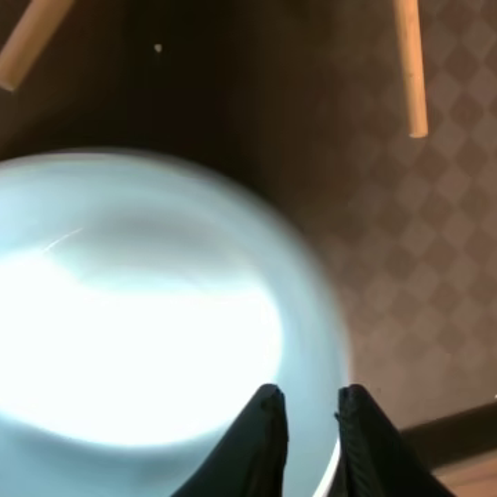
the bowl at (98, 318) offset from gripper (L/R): Left: 64 millimeters
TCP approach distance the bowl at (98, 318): 44 millimeters
